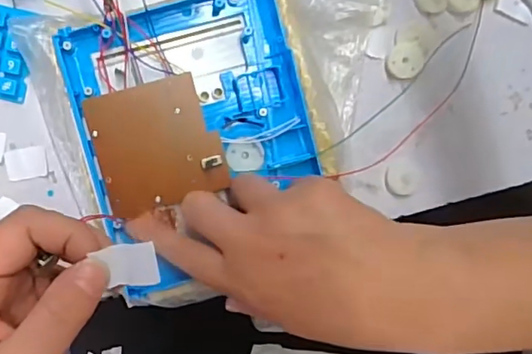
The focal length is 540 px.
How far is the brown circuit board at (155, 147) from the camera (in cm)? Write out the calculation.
Opposite edges: (139, 85), (175, 206)
Physical span: about 7.5 cm
Span in pixels = sqrt((175 - 139)^2 + (206 - 85)^2) = 126 px
Distance from the camera = focal length * physical span / span in pixels = 540 * 7.5 / 126 = 32.1 cm
